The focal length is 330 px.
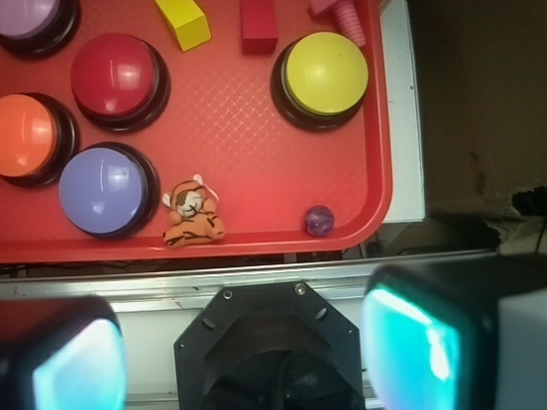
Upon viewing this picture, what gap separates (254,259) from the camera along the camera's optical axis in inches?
11.65

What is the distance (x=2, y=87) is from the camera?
274 mm

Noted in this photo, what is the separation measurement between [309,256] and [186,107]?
17.7 centimetres

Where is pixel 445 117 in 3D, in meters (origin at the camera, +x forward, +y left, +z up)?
(0.312, -0.162, 0.082)

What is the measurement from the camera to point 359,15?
297 mm

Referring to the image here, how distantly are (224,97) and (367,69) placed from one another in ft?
0.414

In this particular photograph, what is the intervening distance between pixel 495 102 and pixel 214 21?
0.257 meters

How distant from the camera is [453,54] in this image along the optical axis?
0.301 m

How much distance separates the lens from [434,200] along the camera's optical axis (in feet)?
1.056

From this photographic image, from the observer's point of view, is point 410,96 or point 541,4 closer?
point 541,4

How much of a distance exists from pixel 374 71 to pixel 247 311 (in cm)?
23.4

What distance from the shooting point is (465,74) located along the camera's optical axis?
29.4cm

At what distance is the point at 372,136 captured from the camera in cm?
30.3

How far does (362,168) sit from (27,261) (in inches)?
12.47

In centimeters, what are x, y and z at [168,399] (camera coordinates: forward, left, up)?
(27.9, 9.2, -17.4)

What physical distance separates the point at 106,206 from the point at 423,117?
0.986 feet

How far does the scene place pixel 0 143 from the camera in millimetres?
243

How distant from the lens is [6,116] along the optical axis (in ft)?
0.803

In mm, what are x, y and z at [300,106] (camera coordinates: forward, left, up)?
(279, -23, 84)
